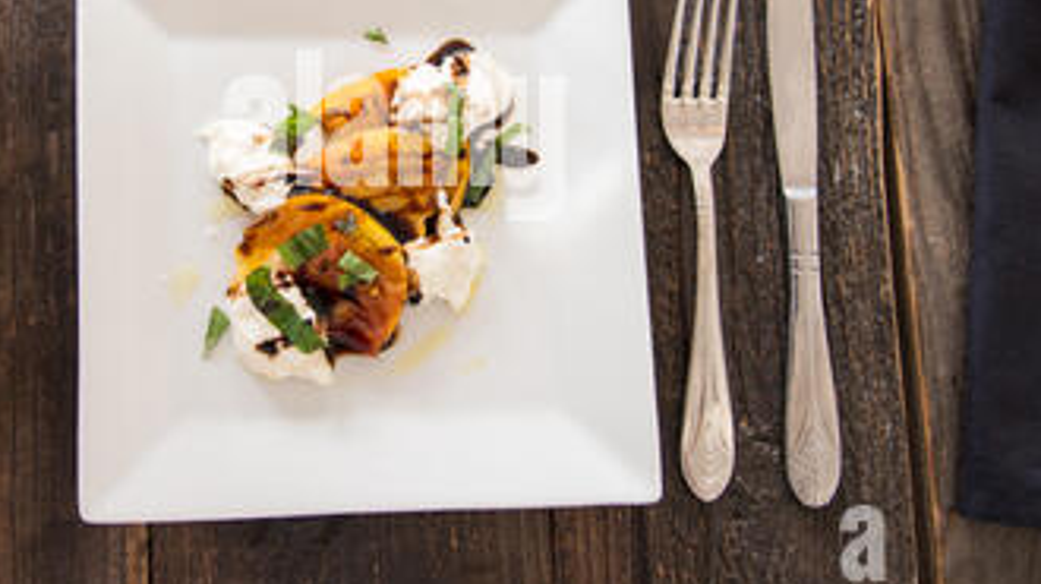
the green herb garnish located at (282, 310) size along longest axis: 0.038 m
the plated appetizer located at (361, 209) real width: 0.117 m
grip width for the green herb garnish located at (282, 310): 0.011 m
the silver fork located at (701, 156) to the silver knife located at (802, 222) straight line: 0.049 m
